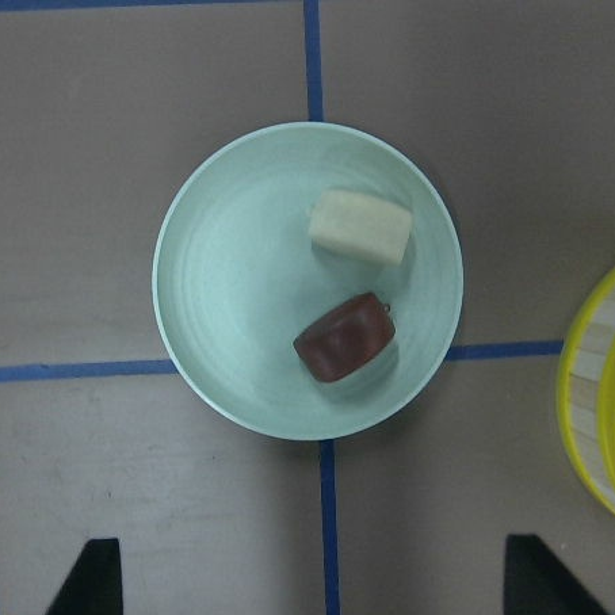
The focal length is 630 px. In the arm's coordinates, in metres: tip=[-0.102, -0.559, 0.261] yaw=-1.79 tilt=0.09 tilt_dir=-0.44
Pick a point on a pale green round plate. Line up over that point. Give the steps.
Pale green round plate: pixel (243, 281)
Going straight down, the gripper lands at: (274, 403)
Offset right in the picture ≈ -0.019 m
Offset up in the picture ≈ 0.082 m
Picture right, in the arm's axes = (cos(yaw), sin(yaw)) = (cos(-1.79), sin(-1.79)) = (-0.217, -0.976)
Picture up, in the arm's axes = (-sin(yaw), cos(yaw)) = (0.976, -0.217)
Move = offset right × picture right + offset up × picture up = -0.019 × (-0.217, -0.976) + 0.082 × (0.976, -0.217) = (0.084, 0.001) m
Goal = tip + move = (-0.102, -0.559) + (0.084, 0.001) = (-0.018, -0.558) m
Distance to move = √(0.084² + 0.001²) = 0.084 m
Lined up before the move (within 0.02 m)? 0.084 ≥ 0.02, so no
